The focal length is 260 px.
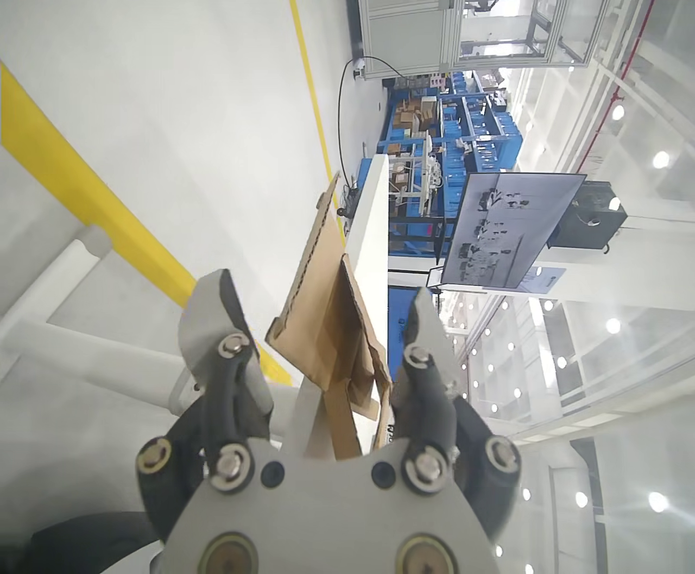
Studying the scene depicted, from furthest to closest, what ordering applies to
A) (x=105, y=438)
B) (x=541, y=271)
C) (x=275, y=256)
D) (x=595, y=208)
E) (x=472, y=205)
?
1. (x=541, y=271)
2. (x=595, y=208)
3. (x=472, y=205)
4. (x=275, y=256)
5. (x=105, y=438)

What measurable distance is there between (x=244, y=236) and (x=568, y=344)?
18.550ft

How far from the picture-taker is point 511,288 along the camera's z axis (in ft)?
9.758

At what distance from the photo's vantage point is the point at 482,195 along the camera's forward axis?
2121 mm

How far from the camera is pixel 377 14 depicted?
210.6 centimetres

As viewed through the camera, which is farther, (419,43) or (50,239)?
(419,43)

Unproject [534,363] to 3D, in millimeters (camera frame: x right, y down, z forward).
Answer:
(3996, 1410, 4976)

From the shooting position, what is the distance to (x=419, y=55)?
228.8 cm

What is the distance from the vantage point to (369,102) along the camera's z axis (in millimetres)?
3311

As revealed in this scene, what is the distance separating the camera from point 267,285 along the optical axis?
128.0 centimetres

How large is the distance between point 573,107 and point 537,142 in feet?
2.485

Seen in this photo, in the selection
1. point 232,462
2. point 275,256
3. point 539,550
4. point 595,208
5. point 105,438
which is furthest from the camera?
point 539,550

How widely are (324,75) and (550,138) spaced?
5370 millimetres

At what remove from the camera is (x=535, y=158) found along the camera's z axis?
4762mm

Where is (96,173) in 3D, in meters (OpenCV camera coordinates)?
(-0.521, -0.262, 0.541)

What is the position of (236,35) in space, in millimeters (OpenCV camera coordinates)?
(-351, -940, 888)

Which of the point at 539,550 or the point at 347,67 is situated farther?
the point at 539,550

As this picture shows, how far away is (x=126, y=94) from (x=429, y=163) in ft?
8.651

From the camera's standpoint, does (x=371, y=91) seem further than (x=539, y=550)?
No

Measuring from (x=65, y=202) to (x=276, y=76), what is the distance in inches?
43.42

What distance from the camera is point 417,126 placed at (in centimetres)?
453.1

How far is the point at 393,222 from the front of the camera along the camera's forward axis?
2759 mm

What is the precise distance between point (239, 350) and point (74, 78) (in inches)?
30.24
